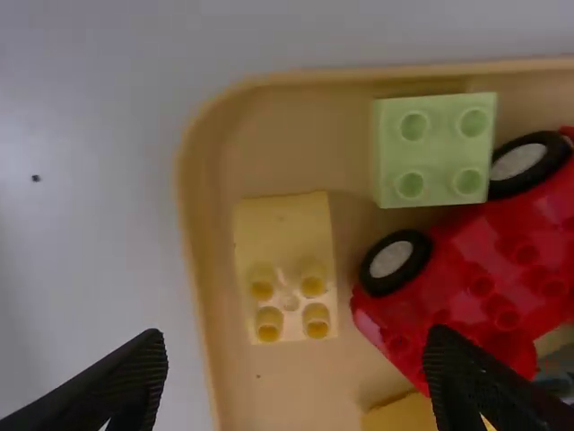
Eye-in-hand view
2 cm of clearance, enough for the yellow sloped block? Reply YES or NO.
NO
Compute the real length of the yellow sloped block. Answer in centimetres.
4.9
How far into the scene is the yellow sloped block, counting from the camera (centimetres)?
11.1
